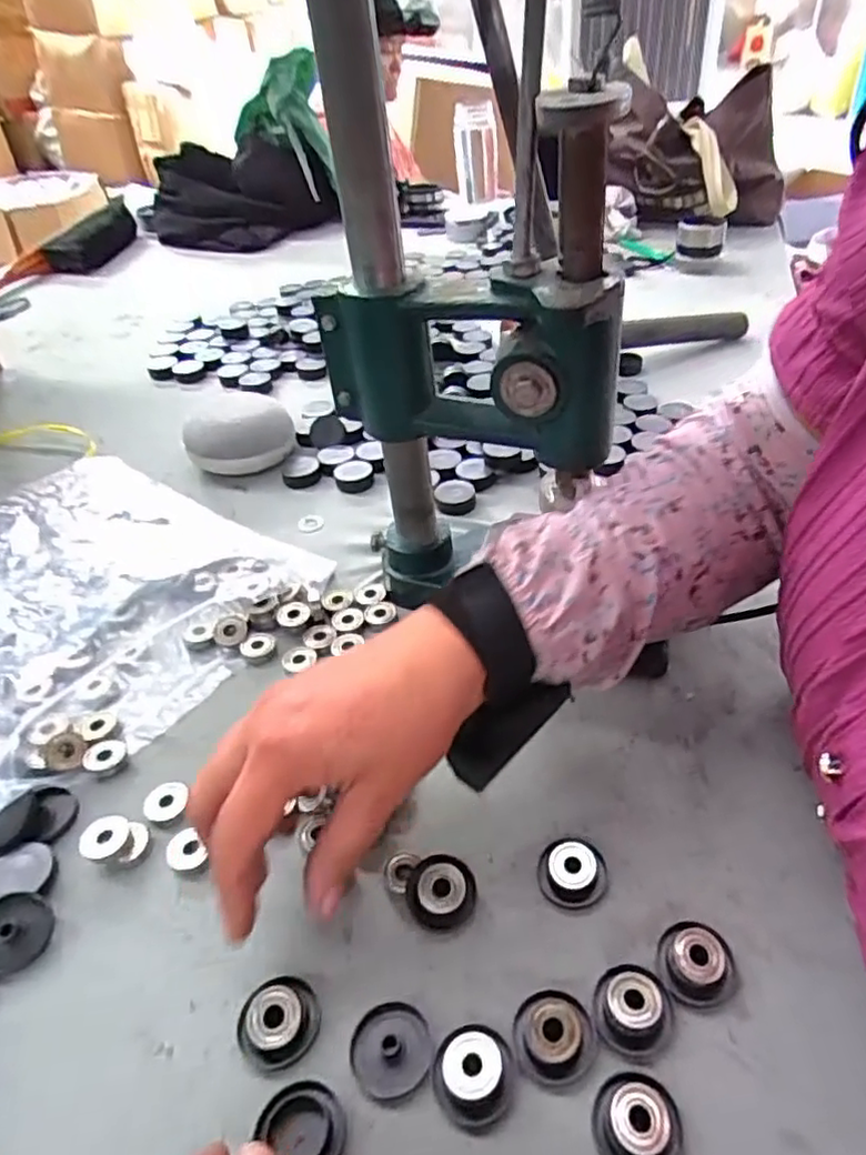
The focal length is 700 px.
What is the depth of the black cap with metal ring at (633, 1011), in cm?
28.7
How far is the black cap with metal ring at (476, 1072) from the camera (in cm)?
27.3
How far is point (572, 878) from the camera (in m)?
0.329
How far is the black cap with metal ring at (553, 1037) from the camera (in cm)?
28.1
